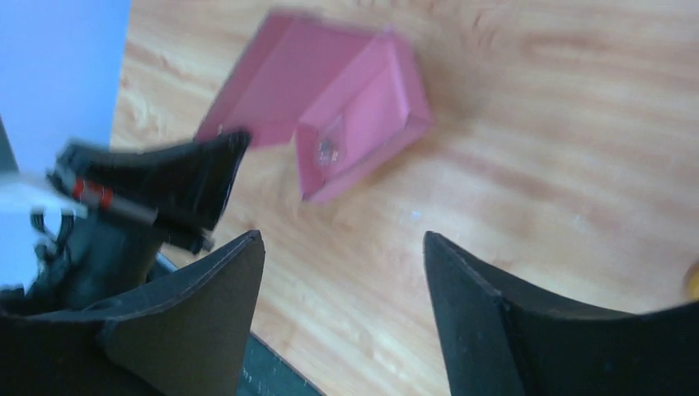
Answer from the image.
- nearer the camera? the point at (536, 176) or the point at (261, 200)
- The point at (536, 176).
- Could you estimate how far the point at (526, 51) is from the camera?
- 9.8 inches.
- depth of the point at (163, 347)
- 2.6 inches.
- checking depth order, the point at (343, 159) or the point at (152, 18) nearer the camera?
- The point at (343, 159).
